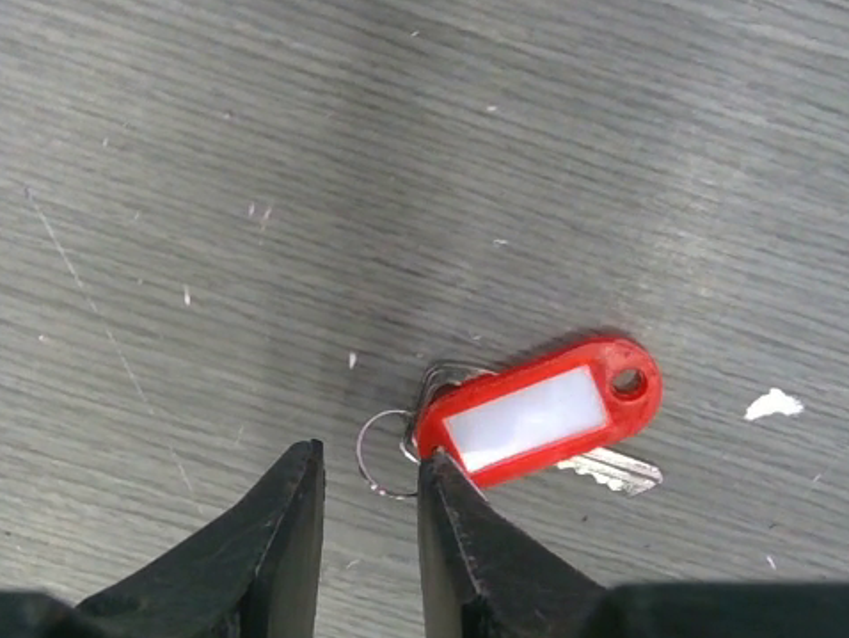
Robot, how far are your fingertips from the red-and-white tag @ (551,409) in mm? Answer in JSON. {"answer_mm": 37}
